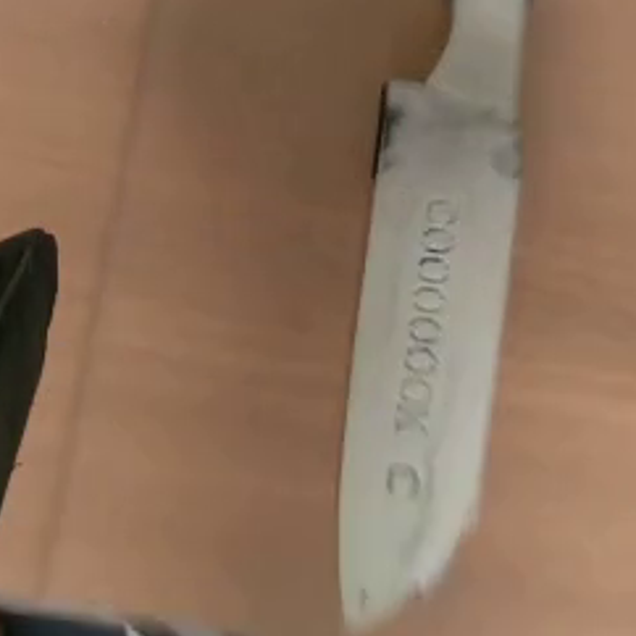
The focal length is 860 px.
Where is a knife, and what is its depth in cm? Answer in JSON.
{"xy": [434, 298], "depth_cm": 27.1}
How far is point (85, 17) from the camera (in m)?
0.30
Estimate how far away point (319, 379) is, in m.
0.28
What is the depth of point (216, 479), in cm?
27.5
